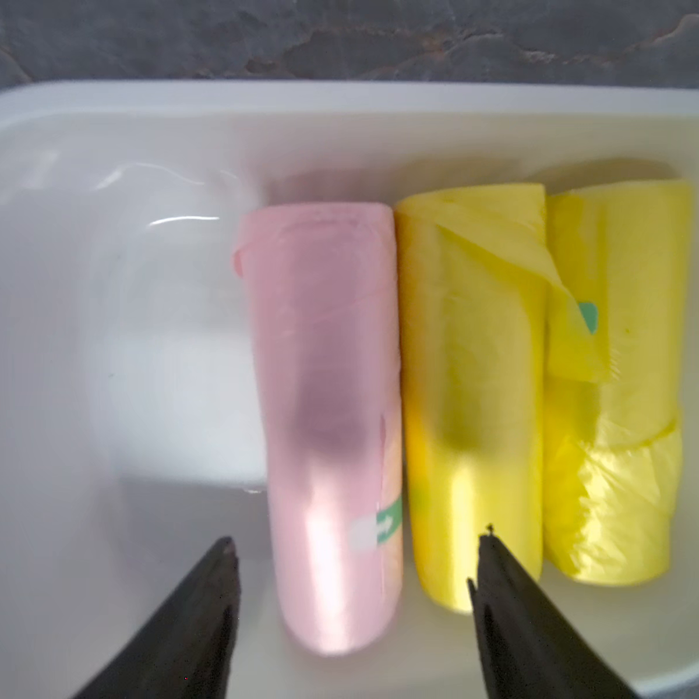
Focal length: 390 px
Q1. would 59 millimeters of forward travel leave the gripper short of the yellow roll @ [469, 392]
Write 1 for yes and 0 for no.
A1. 0

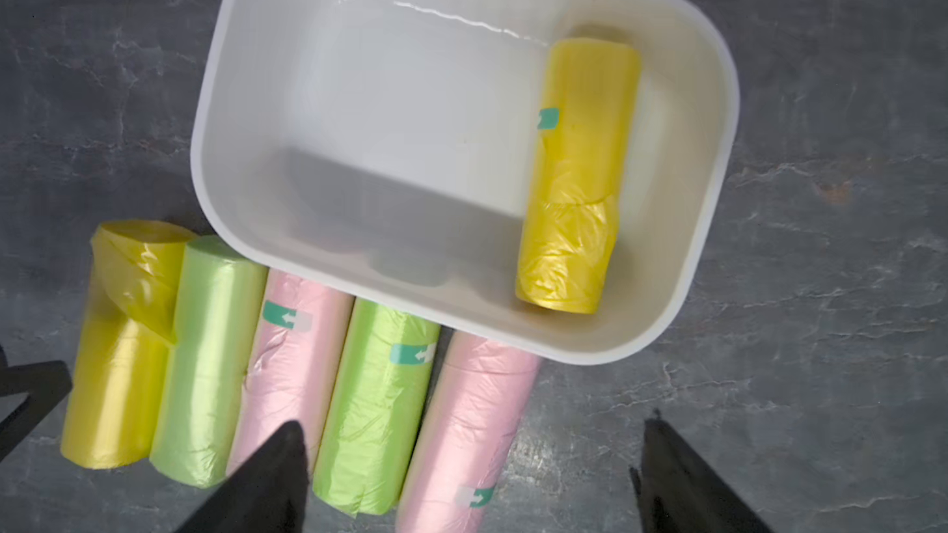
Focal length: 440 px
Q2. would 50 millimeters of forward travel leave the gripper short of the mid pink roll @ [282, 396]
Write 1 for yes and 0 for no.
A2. 1

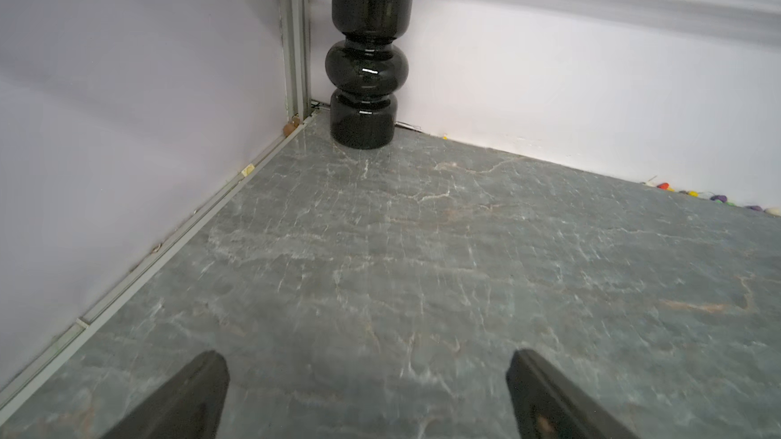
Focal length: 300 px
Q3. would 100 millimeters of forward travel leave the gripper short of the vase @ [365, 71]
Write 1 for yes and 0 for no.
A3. 1

